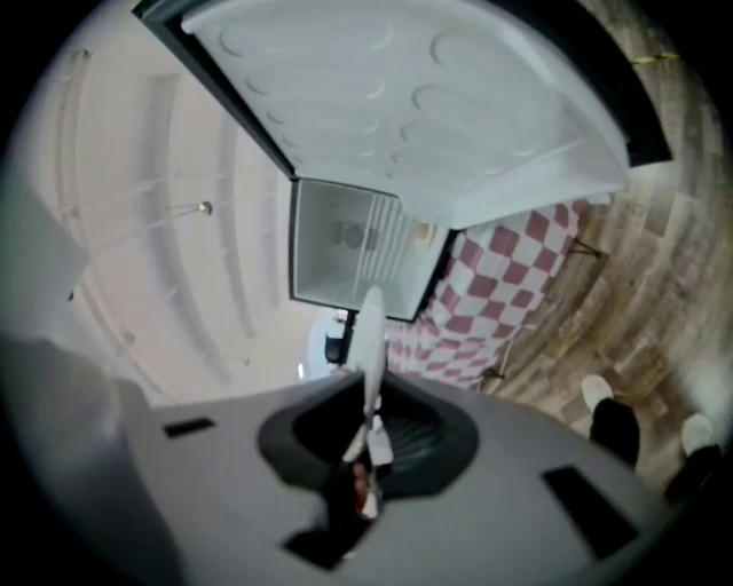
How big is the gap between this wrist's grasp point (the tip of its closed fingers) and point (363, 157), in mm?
303

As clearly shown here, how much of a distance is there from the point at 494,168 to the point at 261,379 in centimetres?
430.4

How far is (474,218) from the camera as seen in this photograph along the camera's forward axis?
27.3 cm

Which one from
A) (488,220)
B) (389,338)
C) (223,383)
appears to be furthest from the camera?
(223,383)

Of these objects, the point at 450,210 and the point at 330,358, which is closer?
the point at 450,210

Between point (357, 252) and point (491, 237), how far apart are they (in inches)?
18.69

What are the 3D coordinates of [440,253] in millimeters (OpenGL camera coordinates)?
(202, 104, -473)

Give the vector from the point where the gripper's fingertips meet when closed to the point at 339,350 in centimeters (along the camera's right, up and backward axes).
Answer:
(-22.3, -40.9, -114.5)

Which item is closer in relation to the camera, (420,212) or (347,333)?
(420,212)

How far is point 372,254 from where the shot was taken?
68.9 centimetres

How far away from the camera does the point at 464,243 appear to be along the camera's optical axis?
1.384ft

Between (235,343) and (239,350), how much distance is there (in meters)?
0.20

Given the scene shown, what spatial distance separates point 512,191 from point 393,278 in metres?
0.58

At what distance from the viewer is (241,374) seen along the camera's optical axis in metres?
3.01

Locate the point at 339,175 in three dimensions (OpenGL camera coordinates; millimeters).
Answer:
(-61, 230, -310)

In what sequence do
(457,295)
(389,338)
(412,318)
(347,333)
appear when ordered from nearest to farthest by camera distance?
(457,295), (412,318), (389,338), (347,333)

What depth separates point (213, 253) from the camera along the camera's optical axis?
2.29 metres

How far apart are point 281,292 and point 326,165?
3852 millimetres

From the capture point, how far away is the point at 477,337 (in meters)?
0.49

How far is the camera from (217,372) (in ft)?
7.87

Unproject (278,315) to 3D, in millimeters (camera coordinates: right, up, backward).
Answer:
(-2063, -583, -3632)

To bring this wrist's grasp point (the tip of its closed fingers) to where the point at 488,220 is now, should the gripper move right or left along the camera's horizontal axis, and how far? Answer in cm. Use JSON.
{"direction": "right", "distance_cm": 20.0}

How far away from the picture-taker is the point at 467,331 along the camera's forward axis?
47.9 centimetres

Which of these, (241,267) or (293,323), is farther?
(293,323)

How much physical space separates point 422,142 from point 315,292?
1.704 feet

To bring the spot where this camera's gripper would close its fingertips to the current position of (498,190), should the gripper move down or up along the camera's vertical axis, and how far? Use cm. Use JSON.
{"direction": "up", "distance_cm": 20.3}

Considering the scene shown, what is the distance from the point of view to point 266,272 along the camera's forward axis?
330.4 cm
